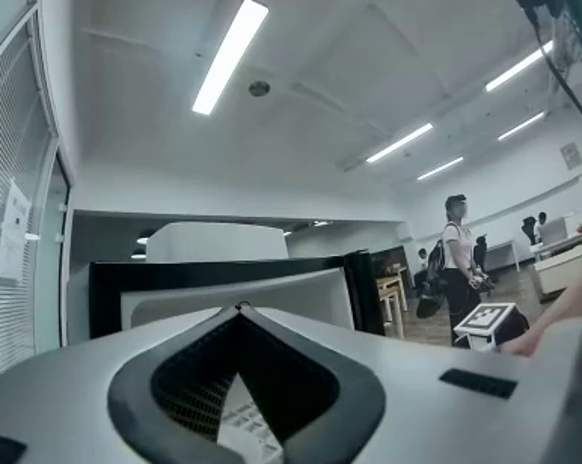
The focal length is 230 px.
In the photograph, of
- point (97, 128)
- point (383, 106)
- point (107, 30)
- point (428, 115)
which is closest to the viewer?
point (107, 30)

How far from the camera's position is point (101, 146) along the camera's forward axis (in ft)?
6.927

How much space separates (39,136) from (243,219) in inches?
110.12

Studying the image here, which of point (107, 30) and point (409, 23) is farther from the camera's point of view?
point (409, 23)

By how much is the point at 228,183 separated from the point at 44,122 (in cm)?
255.8

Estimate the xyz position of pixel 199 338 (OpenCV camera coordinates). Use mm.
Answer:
(-33, 42, 81)

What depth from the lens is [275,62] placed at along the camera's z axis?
2290 millimetres

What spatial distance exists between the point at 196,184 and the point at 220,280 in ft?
10.097

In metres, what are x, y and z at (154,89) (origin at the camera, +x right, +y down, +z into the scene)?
(-1.540, -1.667, 2.019)

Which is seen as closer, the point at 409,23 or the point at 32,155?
the point at 32,155

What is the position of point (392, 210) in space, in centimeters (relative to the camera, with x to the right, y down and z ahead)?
(276.4, -53.5, 619.6)

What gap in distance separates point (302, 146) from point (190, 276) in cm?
414.1

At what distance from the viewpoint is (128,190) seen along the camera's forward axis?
2.287 m

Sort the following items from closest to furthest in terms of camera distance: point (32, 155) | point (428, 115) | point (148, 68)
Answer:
point (32, 155) < point (148, 68) < point (428, 115)

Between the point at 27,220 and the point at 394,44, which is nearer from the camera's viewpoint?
the point at 27,220

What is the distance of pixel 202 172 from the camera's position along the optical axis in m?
3.051

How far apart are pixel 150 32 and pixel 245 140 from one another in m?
2.185

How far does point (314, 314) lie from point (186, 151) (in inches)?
126.31

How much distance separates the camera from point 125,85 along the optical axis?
180.0cm

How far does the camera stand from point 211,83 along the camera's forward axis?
1.657m

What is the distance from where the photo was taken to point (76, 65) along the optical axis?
1041 millimetres

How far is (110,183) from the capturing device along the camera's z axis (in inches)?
84.25

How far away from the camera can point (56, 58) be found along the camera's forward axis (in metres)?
0.673
